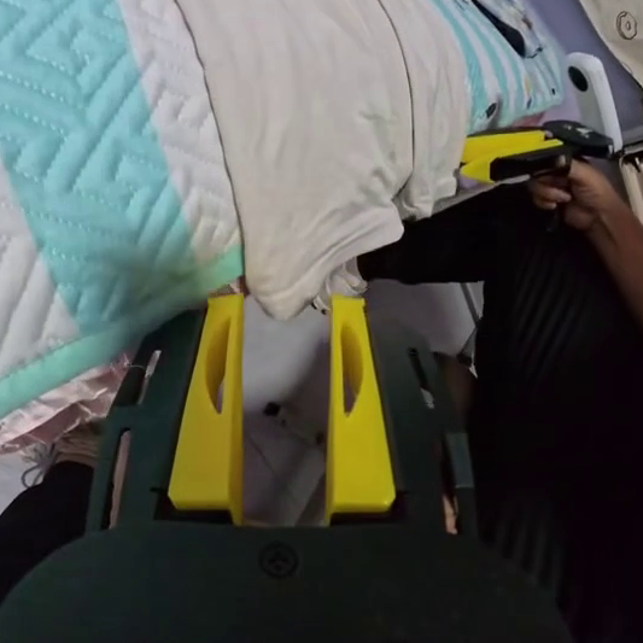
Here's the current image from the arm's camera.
Is pixel (65, 110) nearer than 4 centimetres to the camera or not?
nope

pixel (93, 340) or pixel (240, 274) nearer to camera
Pixel (93, 340) is closer to the camera.

pixel (354, 422) or pixel (244, 70) nearer to camera
Pixel (354, 422) is closest.

How far does pixel (158, 206) lie from the point of view of this shot?
The camera is 11.8 centimetres from pixel (158, 206).

From this vantage point, how far off is pixel (129, 104)?
The depth is 9.7 centimetres.

